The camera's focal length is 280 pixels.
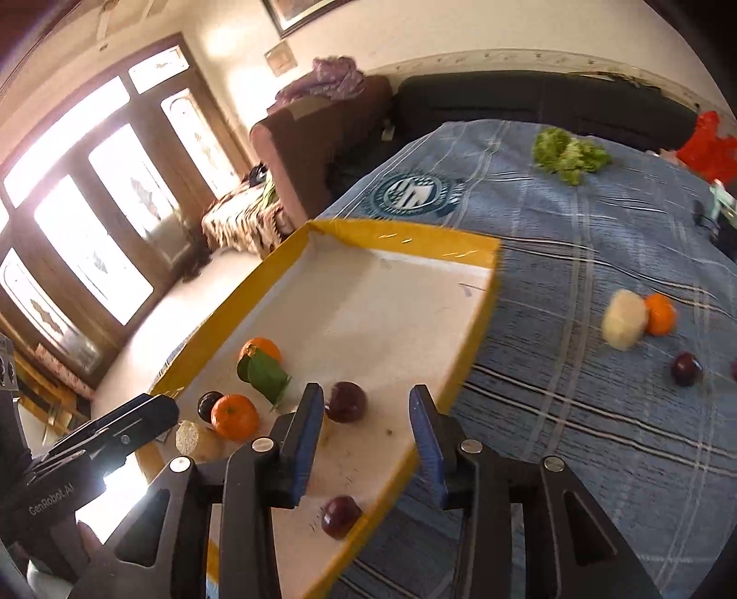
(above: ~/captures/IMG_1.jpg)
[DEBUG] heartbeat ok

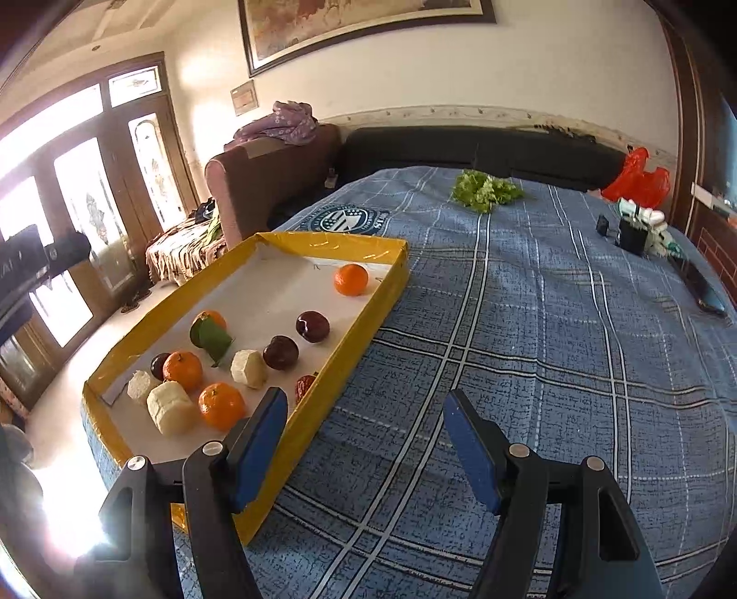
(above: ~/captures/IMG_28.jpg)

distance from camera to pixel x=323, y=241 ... 0.342 m
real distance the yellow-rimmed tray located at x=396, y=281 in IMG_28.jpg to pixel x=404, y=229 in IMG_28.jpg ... 0.158 m
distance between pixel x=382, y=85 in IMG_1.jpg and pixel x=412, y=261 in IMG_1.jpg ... 1.710 m
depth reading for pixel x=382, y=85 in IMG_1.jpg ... 1.298 m
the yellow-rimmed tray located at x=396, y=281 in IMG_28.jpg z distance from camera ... 0.271 m
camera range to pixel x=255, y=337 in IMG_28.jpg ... 0.259 m
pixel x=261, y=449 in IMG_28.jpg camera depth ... 0.080 m
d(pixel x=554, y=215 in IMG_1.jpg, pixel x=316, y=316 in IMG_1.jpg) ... 0.284 m
